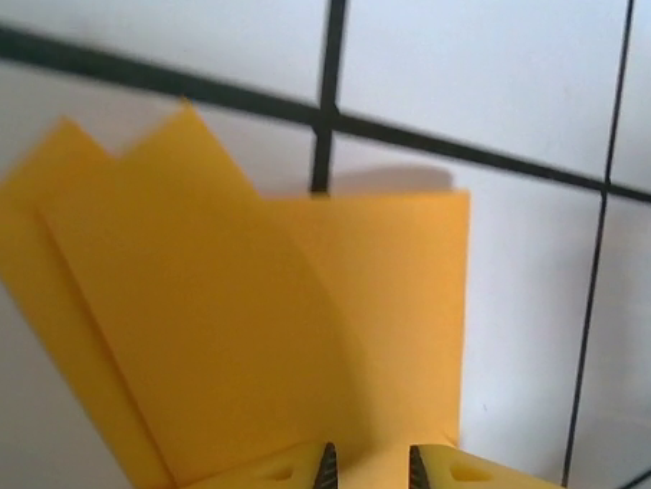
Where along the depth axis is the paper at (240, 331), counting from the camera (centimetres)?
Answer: Its depth is about 8.3 centimetres.
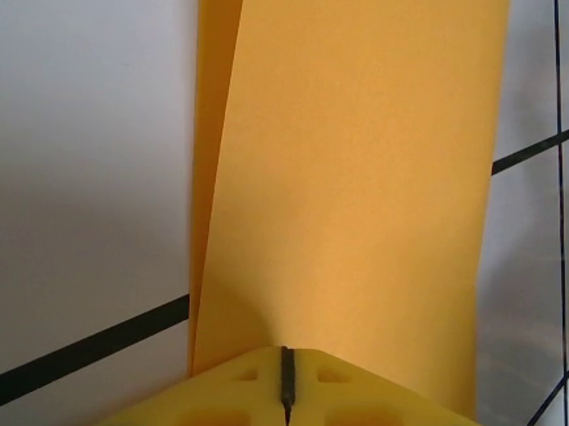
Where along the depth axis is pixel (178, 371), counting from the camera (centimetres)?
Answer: Its depth is about 8.4 centimetres.
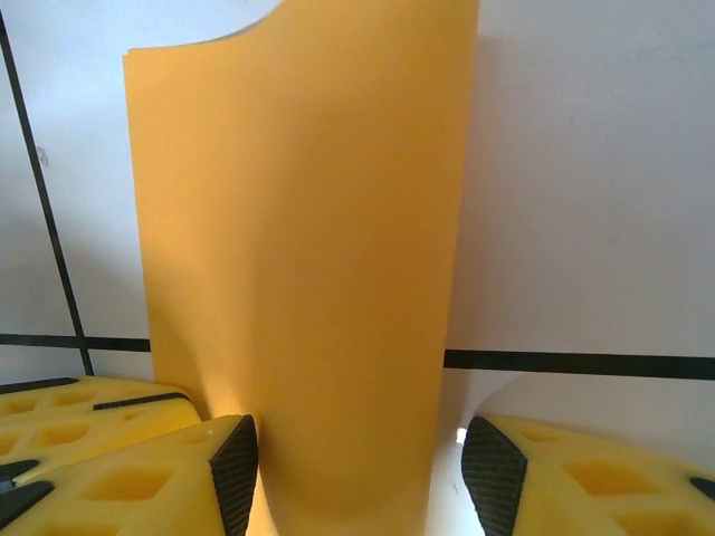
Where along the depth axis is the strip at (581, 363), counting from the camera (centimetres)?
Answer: Its depth is about 7.9 centimetres.
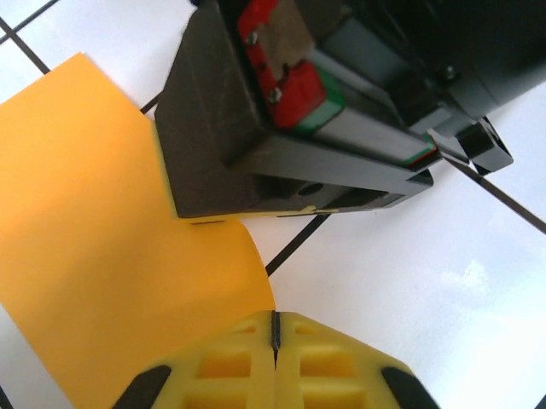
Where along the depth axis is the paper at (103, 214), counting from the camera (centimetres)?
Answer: Its depth is about 15.3 centimetres.
